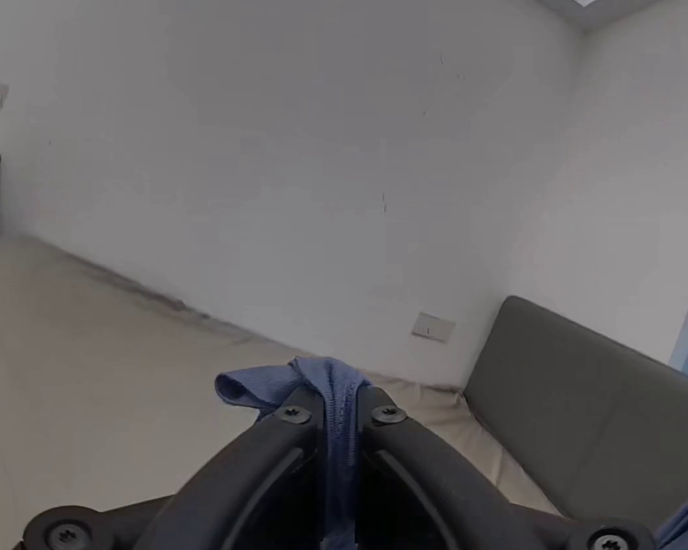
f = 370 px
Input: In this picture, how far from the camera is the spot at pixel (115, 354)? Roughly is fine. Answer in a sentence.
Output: Relative to the camera, the spot at pixel (115, 354) sits at a depth of 0.9 m.
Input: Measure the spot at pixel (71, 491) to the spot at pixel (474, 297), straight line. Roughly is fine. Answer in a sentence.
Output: The direct distance between the spot at pixel (71, 491) and the spot at pixel (474, 297) works out to 1.5 m.
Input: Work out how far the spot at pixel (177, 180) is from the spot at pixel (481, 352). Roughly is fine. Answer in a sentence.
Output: A string stretched from the spot at pixel (177, 180) to the spot at pixel (481, 352) would measure 1.4 m.
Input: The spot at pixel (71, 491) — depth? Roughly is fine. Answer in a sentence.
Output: The photo places the spot at pixel (71, 491) at a depth of 0.4 m.
